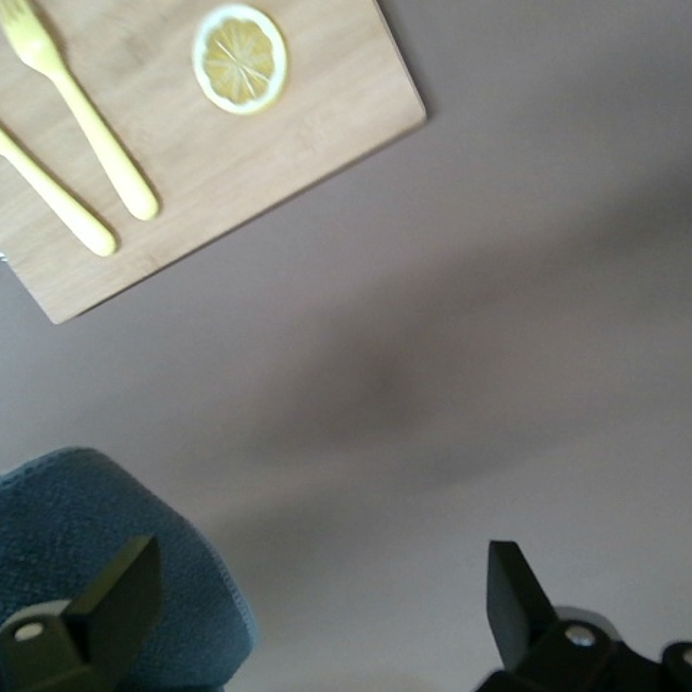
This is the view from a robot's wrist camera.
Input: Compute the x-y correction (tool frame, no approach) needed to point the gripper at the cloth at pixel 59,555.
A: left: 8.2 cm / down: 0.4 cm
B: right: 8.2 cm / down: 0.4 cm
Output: A: left: 8.2 cm / down: 0.4 cm
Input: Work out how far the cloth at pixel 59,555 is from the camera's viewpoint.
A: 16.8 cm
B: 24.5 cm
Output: A: 16.8 cm
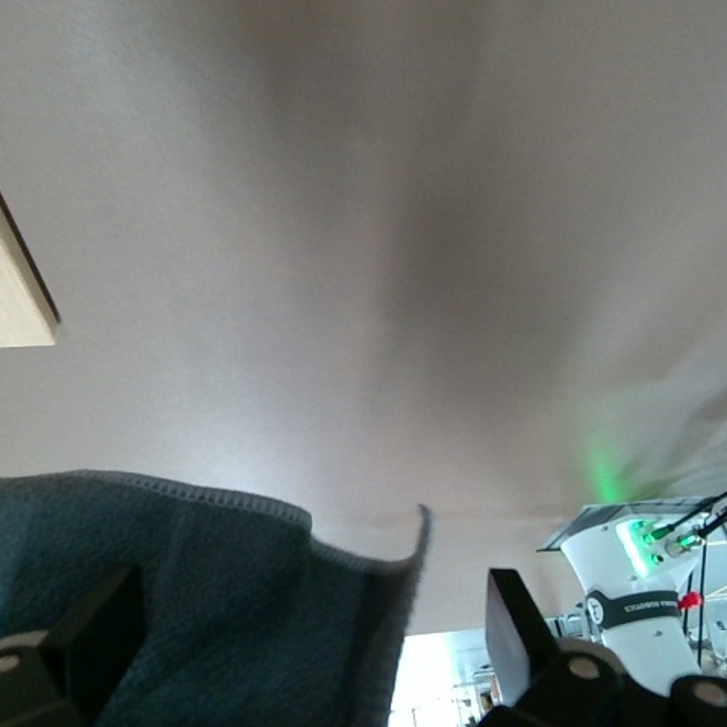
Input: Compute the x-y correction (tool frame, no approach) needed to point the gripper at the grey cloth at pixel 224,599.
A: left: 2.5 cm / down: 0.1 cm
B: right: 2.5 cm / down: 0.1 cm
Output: A: left: 2.5 cm / down: 0.1 cm
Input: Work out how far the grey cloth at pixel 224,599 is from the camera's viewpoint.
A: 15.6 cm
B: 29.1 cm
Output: A: 15.6 cm
